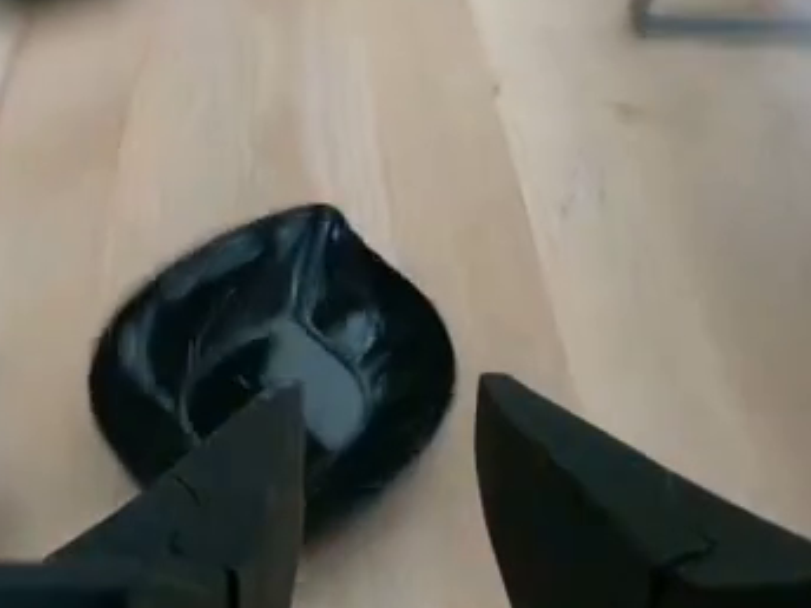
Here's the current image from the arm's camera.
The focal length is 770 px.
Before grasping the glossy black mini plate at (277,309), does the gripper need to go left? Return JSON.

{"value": true}

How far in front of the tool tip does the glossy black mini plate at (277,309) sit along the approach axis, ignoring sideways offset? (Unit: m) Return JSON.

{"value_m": 0.080}

